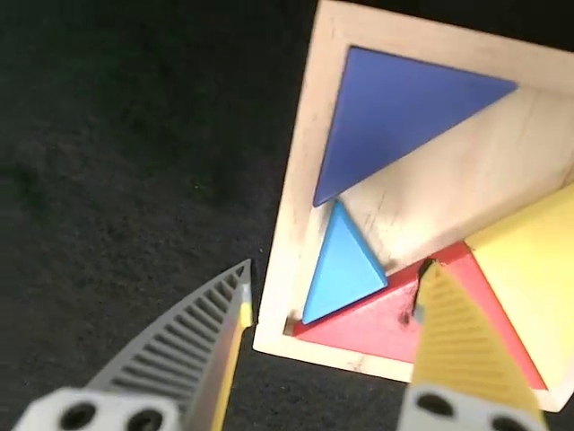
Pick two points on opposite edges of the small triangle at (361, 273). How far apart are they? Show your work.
Physical size ≈ 2.4 cm
Edge pixels: (317, 261), (386, 281)
Apparent size = √((386 - 317)² + (281 - 261)²) = 72 px
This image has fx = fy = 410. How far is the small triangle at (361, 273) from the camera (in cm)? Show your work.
Distance from the camera = focal length · physical size / apparent size = 410 · 2.4 / 72 = 13.7 cm
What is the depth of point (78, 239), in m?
0.15
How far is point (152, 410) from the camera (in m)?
0.07
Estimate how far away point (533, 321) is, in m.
0.14
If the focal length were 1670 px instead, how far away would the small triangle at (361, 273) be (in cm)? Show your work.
Distance from the camera = focal length · physical size / apparent size = 1670 · 2.4 / 72 = 55.7 cm
